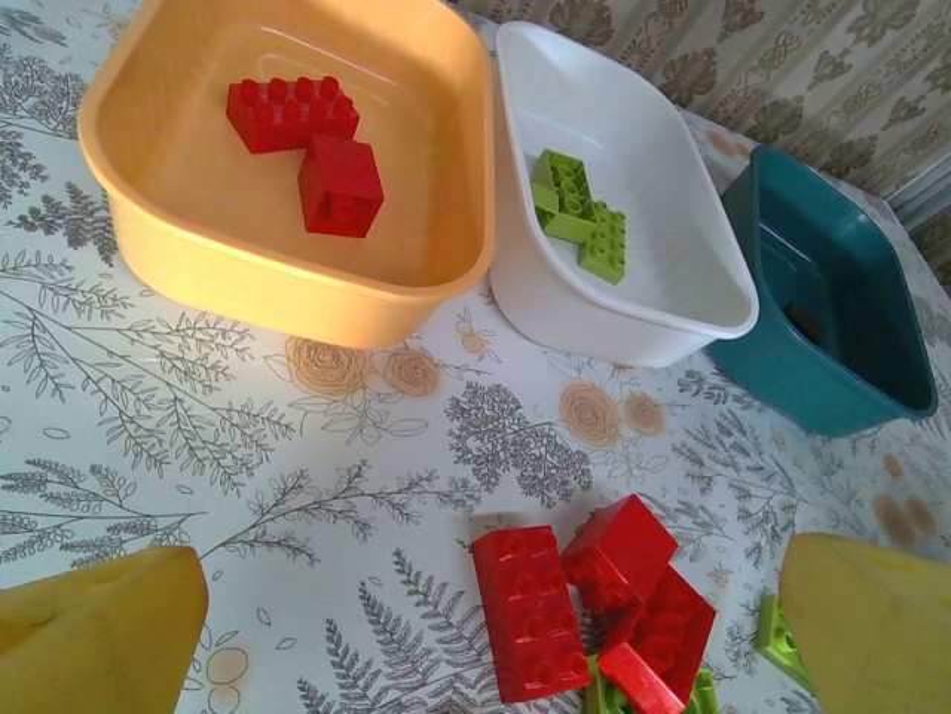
(1) Does the loose red bricks lie on the left-hand or right-hand side of the gripper?
Solution: Right
(2) what's the forward distance to the loose red bricks from the fingertips along the tool axis
Answer in cm.
Solution: Around 12.1 cm
